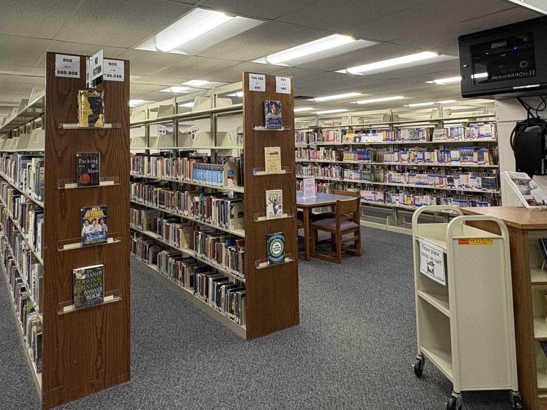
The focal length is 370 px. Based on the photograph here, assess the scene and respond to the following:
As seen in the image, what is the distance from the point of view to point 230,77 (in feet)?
17.7

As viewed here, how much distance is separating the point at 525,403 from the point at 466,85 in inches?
97.7

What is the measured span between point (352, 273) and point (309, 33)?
288 cm

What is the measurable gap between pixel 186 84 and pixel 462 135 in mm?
4570

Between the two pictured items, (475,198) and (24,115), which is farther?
(475,198)

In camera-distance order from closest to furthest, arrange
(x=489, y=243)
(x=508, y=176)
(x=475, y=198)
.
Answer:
(x=489, y=243)
(x=508, y=176)
(x=475, y=198)

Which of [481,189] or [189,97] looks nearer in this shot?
[189,97]

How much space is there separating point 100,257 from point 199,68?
3251 mm

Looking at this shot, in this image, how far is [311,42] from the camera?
393cm

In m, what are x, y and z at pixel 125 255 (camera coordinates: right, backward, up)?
(-0.98, -2.35, -0.34)

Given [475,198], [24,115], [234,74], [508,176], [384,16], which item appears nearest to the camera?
[508,176]

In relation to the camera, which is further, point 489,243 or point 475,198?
point 475,198

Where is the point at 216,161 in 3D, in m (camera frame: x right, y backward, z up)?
(-0.62, -3.88, 0.46)

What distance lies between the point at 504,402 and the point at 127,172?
2699 millimetres

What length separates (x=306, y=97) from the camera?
25.6ft

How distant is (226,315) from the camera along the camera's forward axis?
329 centimetres

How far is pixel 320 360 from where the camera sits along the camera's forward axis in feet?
9.04

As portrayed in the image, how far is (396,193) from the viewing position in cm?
743

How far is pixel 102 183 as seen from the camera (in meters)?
2.23

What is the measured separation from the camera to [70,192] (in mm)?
2131

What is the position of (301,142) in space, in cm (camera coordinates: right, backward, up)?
(65, -904, 153)

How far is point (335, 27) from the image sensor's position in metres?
3.30

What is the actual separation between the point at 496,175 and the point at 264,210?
15.0 feet
